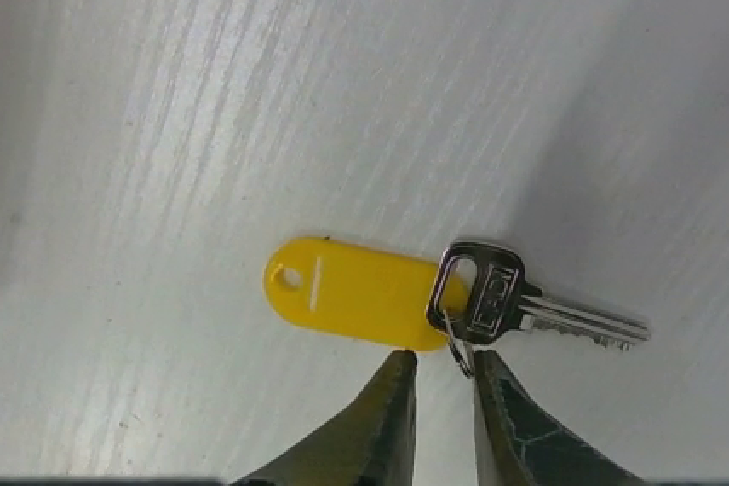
1. I'm wondering how far the silver key seen at (505, 302) is from the yellow tag seen at (356, 292). Measure in meters. Round it. Number only.
0.04
2. Tell me how long the yellow tag is, end to end. Measure in meters. Round it. Number only.
0.04
